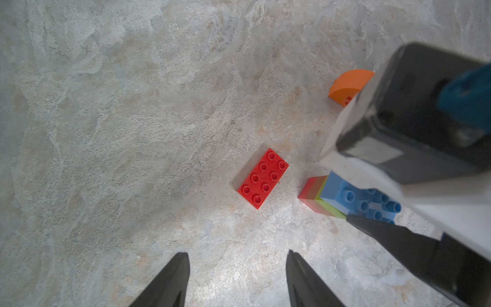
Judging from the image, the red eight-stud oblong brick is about 2.4 in long.
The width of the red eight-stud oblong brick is 1.2 in.
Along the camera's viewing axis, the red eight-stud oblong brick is 7.8 in out.
